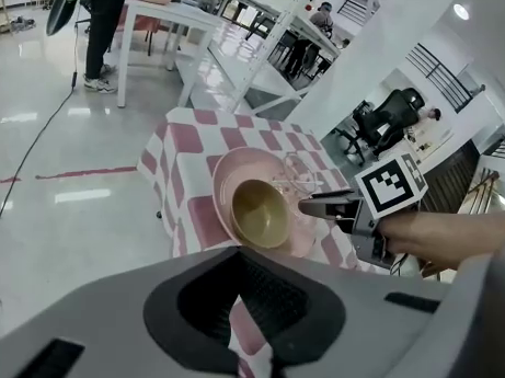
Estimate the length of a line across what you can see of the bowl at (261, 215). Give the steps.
Real size: about 10.0 cm
Edges: (232, 214), (288, 214)
Apparent size = 288 - 232 = 56 px
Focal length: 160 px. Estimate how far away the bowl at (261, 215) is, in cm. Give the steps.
Depth = focal length * real size / apparent size = 160 * 10.0 / 56 = 28.6 cm
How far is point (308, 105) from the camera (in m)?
0.956
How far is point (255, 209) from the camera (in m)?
0.301
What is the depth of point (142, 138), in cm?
103.2
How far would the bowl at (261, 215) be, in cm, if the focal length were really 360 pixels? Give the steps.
Depth = focal length * real size / apparent size = 360 * 10.0 / 56 = 64.3 cm
